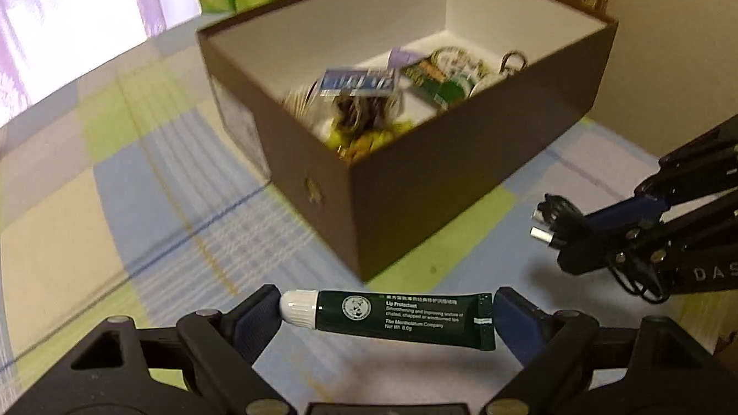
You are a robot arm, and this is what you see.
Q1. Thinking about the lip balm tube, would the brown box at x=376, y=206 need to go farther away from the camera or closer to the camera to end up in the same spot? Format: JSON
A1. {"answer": "closer"}

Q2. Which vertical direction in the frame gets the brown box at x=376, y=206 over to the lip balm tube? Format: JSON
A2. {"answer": "down"}

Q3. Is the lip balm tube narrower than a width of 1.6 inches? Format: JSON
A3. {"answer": true}

